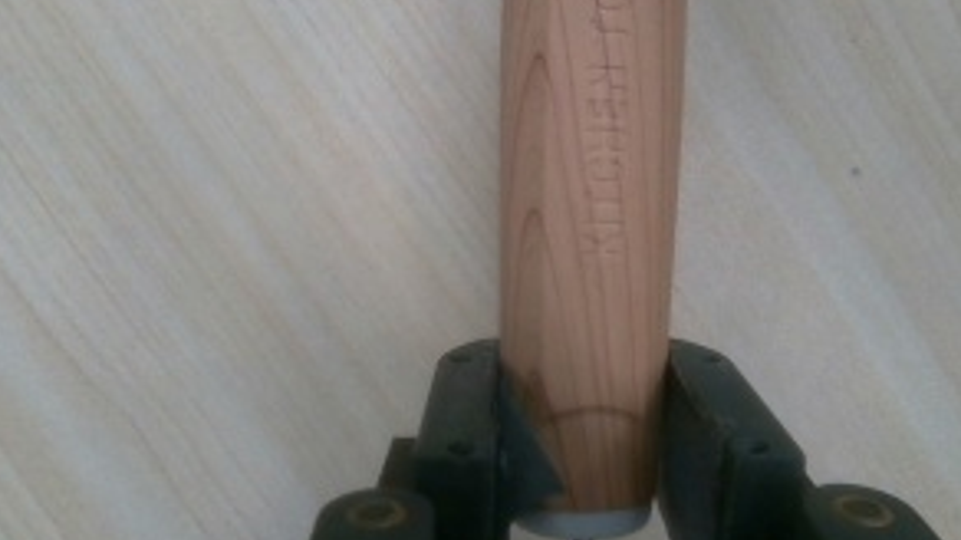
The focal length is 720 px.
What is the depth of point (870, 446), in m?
0.139
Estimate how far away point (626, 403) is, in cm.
9.2
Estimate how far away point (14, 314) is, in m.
0.131
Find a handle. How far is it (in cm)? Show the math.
Position in the image: (594, 166)
Edge pixels: (501, 242), (672, 248)
Span in the image = √((672 - 501)² + (248 - 242)²) = 171 px
True span ≈ 2.2 cm
Depth = focal length × true span / span in the image = 720 × 2.2 / 171 = 9.3 cm
